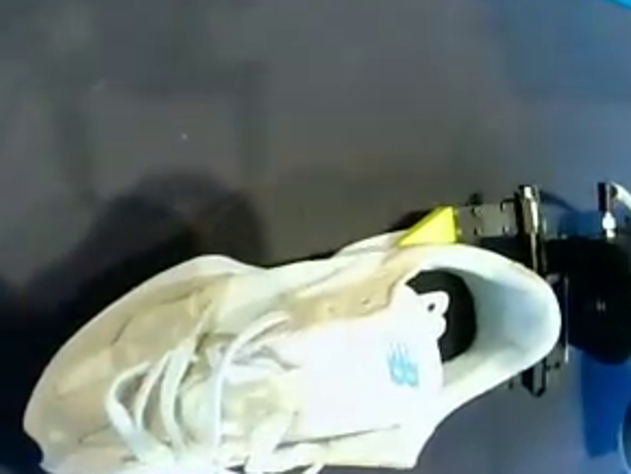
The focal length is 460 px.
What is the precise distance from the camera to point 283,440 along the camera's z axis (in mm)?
181

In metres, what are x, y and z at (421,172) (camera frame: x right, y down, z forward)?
(0.076, -0.047, 0.323)

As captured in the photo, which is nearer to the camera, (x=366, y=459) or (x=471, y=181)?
(x=366, y=459)

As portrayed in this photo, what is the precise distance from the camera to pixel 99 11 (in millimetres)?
250

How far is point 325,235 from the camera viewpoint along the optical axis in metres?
0.294

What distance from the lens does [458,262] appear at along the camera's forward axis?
23.2cm

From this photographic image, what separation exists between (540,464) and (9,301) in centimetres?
46.6

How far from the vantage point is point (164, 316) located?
0.679 ft

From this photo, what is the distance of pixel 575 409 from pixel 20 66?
54.2cm

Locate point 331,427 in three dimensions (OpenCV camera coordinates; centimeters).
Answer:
(0.9, 8.0, 18.6)

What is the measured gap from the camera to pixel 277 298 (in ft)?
0.696

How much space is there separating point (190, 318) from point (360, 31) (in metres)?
0.237

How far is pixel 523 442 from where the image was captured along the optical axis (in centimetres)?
36.0

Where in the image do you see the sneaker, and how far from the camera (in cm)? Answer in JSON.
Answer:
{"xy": [292, 379], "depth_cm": 18.0}

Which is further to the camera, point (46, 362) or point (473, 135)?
point (473, 135)

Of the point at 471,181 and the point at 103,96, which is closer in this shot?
the point at 103,96

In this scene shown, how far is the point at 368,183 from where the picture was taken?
307 millimetres

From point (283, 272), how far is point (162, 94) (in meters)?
0.133
